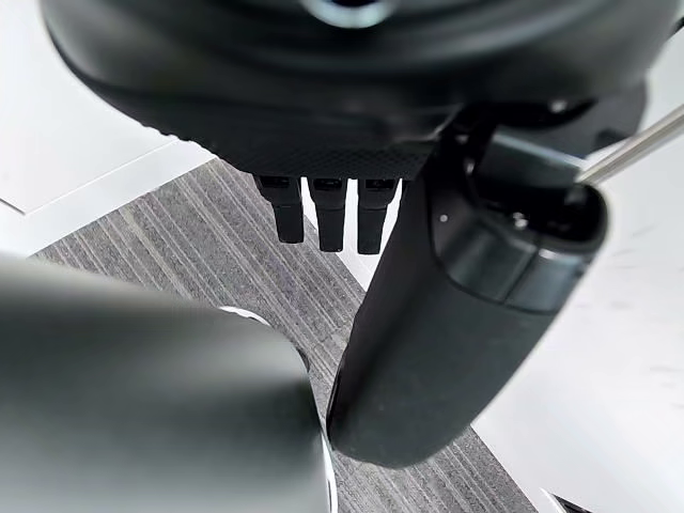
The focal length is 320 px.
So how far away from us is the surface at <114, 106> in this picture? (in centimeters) 5.7 cm
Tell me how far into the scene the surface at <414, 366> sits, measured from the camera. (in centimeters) 6.1 cm
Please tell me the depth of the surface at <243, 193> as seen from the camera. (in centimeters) 69.5 cm
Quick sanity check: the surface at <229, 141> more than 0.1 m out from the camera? no
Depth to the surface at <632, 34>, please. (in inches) 1.6 in
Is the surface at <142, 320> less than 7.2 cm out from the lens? yes
